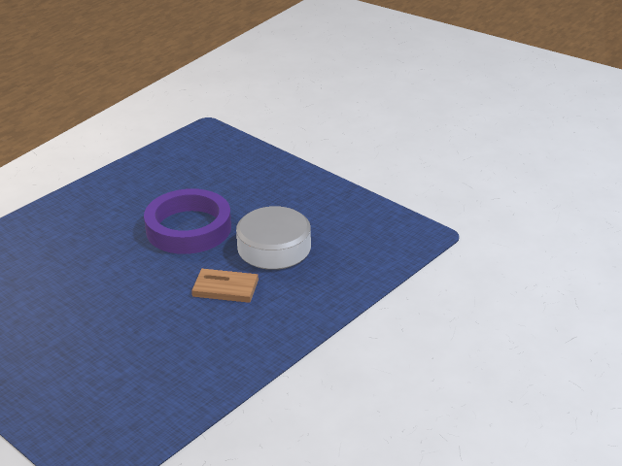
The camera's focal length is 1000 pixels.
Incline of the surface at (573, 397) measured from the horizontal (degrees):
0
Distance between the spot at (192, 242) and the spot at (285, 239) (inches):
4
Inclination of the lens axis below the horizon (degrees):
35
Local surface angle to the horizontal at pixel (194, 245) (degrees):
90
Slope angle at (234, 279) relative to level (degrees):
0
